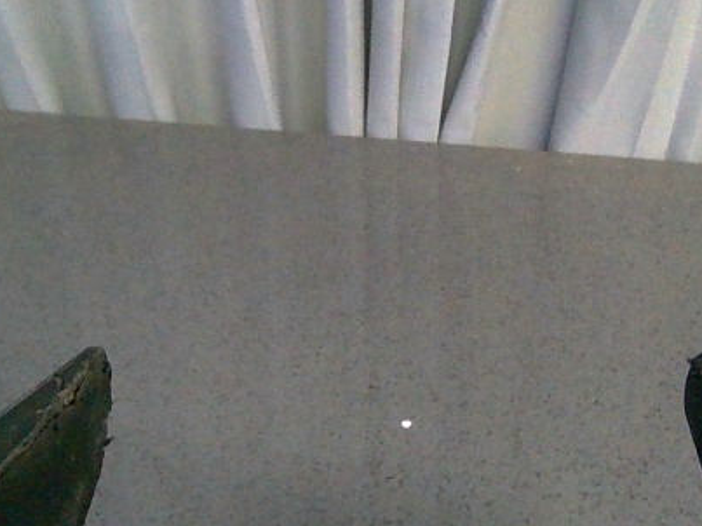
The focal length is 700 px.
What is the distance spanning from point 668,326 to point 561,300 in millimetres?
69

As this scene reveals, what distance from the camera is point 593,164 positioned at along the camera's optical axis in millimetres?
641

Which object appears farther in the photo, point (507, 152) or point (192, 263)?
point (507, 152)

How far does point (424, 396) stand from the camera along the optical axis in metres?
0.41

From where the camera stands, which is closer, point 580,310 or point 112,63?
point 580,310

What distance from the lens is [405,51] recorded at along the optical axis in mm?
619

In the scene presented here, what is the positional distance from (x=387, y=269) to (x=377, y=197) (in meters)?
0.10

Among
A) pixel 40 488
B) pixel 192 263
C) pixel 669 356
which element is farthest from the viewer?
pixel 192 263

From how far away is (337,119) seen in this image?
2.266 ft

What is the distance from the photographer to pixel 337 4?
1.978 ft

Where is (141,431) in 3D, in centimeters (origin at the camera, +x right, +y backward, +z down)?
(-11.8, -39.6, 9.5)

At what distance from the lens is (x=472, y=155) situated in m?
0.66

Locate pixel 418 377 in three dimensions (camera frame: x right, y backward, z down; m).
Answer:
(0.041, -0.428, 0.069)

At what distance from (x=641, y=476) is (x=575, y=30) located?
0.38 m

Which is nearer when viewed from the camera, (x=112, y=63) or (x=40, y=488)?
(x=40, y=488)

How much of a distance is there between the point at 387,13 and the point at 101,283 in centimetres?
32.9

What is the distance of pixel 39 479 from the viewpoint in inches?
3.16

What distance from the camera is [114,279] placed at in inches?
20.15

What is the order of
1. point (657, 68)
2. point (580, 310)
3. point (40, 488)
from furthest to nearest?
point (657, 68), point (580, 310), point (40, 488)

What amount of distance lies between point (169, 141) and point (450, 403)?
429 mm

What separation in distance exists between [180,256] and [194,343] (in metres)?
0.10

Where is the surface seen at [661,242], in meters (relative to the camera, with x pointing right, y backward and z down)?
(0.239, -0.537, -0.016)

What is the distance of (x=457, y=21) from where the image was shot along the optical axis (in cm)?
59.4
